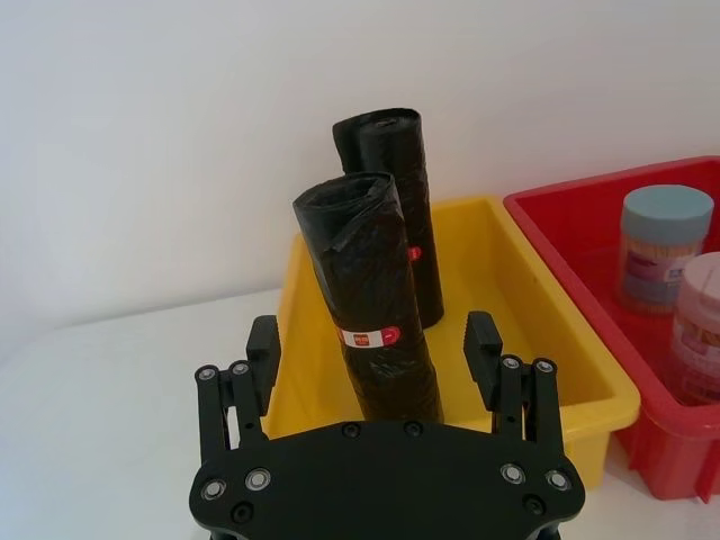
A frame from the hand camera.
<question>What's the camera's distance to point (358, 281)?</question>
<answer>199 millimetres.</answer>
<question>Pick the farther one: the yellow bin seen at (540, 326) or the garbage bag seen at (370, 271).</question>
<answer>The yellow bin.</answer>
<question>Tell me how far into the scene point (586, 42) sits, measured from the camera.</question>
<answer>346 millimetres.</answer>
<question>Depth of point (205, 147) from the viewer?</question>
<answer>376 millimetres.</answer>
<question>Is point (309, 165) less than 200 millimetres out from the lens? Return a boolean.</question>
<answer>False</answer>
<question>closer one? point (406, 74) / point (484, 513)</question>
<answer>Point (484, 513).</answer>
